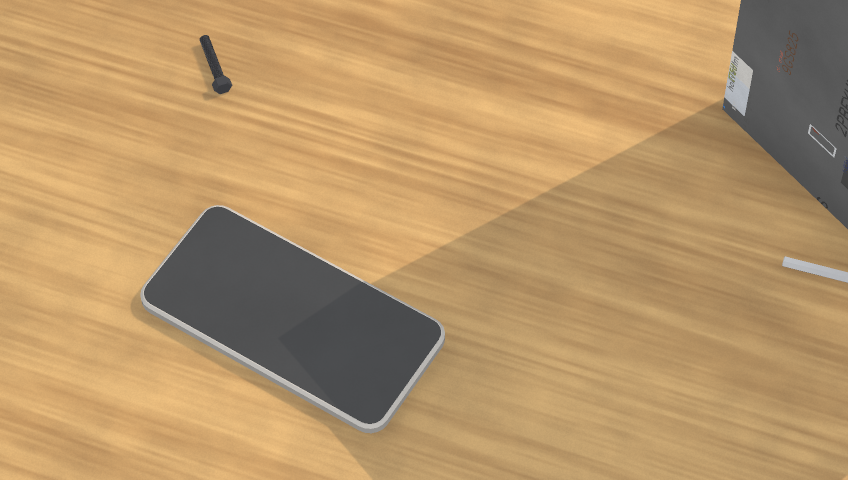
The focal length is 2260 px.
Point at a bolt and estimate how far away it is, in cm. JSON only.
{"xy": [215, 67], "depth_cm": 127.1}
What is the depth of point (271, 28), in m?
1.295
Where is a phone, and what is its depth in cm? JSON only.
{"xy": [294, 318], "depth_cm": 118.4}
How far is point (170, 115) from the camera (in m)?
1.263
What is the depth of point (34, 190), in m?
1.238
